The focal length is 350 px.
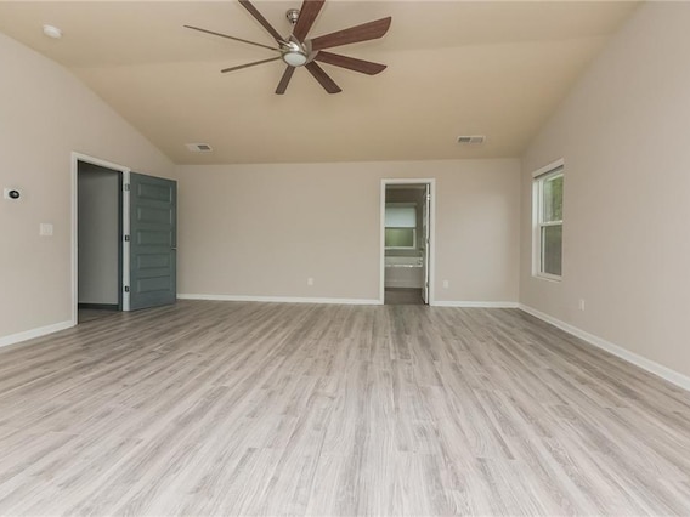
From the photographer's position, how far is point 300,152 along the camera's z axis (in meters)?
5.88

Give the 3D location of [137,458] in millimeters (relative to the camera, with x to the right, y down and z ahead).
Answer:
(-948, 915, 1622)

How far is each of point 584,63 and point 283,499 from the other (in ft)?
15.5

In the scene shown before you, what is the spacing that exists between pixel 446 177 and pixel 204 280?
4670mm

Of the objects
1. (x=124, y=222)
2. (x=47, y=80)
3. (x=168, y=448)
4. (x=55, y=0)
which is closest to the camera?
(x=168, y=448)

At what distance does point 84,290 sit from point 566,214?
6881 mm

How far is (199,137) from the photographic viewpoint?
5.57 m

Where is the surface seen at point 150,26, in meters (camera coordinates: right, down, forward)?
(-1.88, -2.24, 3.41)

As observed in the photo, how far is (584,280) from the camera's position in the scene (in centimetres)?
386

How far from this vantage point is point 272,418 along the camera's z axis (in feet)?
6.64

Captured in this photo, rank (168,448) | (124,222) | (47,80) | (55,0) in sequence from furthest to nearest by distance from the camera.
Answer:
(124,222) > (47,80) > (55,0) > (168,448)

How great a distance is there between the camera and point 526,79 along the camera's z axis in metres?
4.06

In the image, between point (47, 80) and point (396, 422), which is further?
point (47, 80)

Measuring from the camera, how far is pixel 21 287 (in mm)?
3658

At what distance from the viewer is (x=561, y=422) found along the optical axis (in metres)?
1.99

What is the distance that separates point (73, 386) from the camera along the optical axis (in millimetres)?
2448

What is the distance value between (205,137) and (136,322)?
295 centimetres

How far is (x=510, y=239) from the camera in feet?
19.2

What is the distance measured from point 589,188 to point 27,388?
205 inches

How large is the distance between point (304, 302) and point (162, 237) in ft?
8.41

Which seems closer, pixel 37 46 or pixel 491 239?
pixel 37 46

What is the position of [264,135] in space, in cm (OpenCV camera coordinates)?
(-124, -189, 545)

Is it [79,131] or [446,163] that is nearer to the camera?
[79,131]
